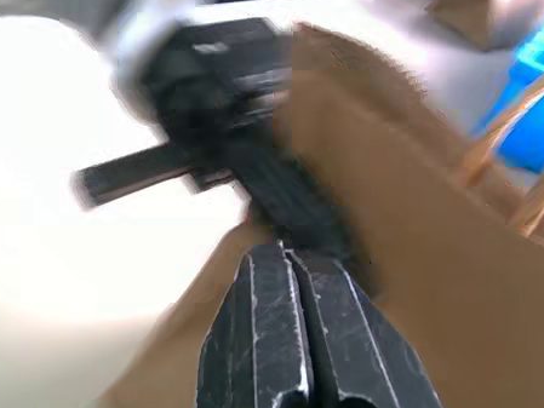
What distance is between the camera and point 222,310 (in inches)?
2.89

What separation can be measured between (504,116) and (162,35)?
11.0 cm

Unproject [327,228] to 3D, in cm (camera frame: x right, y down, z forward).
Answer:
(1.5, 0.7, 13.1)

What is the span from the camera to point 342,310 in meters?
0.07

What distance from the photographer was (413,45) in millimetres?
494

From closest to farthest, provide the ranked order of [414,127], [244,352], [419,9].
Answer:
[244,352] → [414,127] → [419,9]

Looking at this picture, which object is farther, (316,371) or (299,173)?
(299,173)

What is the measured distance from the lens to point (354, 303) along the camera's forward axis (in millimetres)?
72

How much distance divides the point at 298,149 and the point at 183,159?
4.4 cm

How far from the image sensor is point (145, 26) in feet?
0.52

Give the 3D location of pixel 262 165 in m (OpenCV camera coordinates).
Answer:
(-0.003, -0.012, 0.147)

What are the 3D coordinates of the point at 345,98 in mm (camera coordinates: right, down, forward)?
(19, -27, 123)

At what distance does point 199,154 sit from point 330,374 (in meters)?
0.11

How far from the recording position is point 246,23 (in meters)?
0.17

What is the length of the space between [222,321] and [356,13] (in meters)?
0.53

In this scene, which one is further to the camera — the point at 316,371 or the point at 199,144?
the point at 199,144

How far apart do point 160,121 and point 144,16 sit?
0.04 meters

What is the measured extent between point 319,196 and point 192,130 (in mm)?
52

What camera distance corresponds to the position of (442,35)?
1.696ft

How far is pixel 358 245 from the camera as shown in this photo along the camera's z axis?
133 millimetres

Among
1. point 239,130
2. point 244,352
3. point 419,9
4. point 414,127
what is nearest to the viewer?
point 244,352

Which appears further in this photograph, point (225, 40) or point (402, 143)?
point (225, 40)

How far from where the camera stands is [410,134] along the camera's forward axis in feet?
0.38
